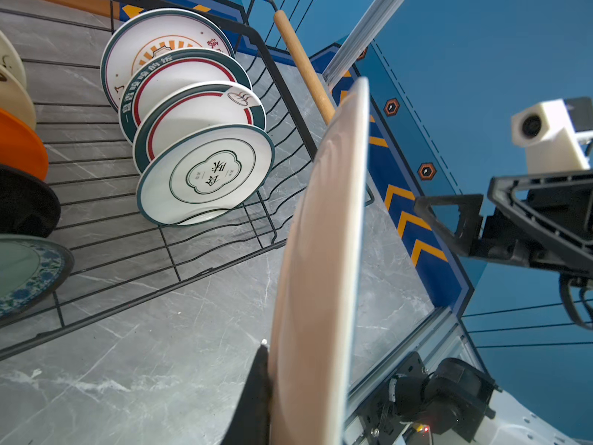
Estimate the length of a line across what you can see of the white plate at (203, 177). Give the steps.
True size ≈ 17.4 cm
Edge pixels: (141, 212), (269, 138)
Apparent size = √((269 - 141)² + (212 - 138)²) = 148 px
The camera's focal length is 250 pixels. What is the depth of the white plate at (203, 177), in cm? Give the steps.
Depth = focal length · true size / apparent size = 250 · 17.4 / 148 = 29.4 cm
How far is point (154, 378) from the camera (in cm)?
28.8
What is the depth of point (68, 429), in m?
0.239
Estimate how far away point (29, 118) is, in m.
0.264
